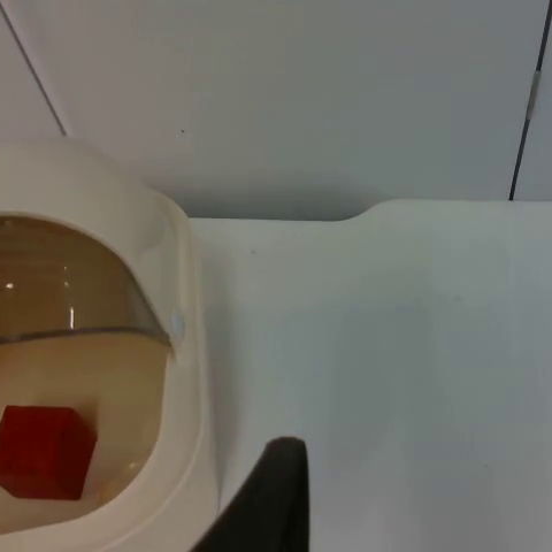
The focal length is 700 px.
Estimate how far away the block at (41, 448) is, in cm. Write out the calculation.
Physical size ≈ 6.8 cm
Edges: (28, 498), (53, 407)
Apparent size = √((53 - 28)² + (498 - 407)²) = 94 px
Distance from the camera = focal length × physical size / apparent size = 700 × 6.8 / 94 = 50.6 cm
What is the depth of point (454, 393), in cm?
54.2
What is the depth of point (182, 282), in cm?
43.8
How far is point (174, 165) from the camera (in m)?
0.65
